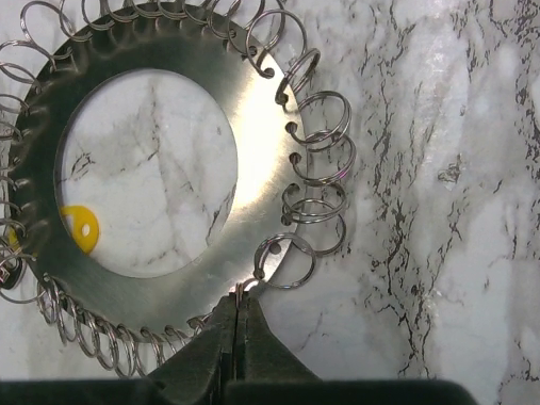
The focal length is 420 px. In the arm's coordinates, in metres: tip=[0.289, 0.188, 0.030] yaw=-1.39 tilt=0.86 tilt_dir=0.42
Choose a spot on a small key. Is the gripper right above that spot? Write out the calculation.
Small key: pixel (10, 275)
Where the gripper would land: (254, 298)
Gap right in the picture ≈ -0.123 m
Gap up in the picture ≈ 0.007 m
Picture right, in the arm's axes = (cos(yaw), sin(yaw)) = (cos(-1.39), sin(-1.39)) = (0.180, -0.984)
Picture up, in the arm's axes = (-sin(yaw), cos(yaw)) = (0.984, 0.180)
Move = gap right · picture right + gap up · picture up = -0.123 · (0.180, -0.984) + 0.007 · (0.984, 0.180) = (-0.015, 0.122) m
New position = tip + move = (0.289, 0.188) + (-0.015, 0.122) = (0.274, 0.310) m
Distance to move = √((-0.015)² + 0.122²) = 0.123 m
Lined up (within 0.02 m)? 0.123 ≥ 0.02, so no
